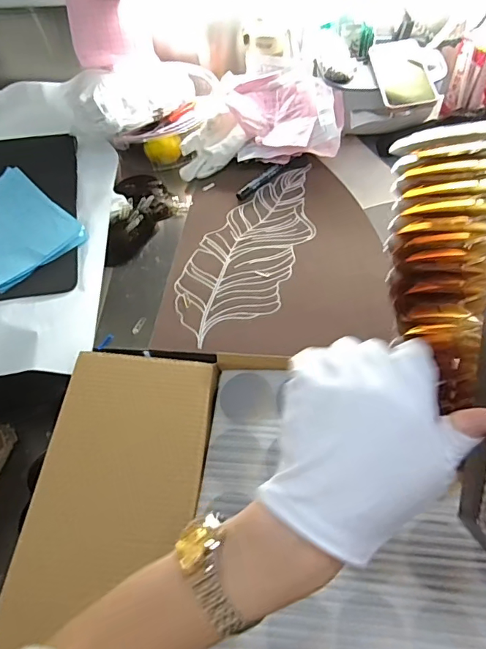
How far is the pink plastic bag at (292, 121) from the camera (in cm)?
77.8
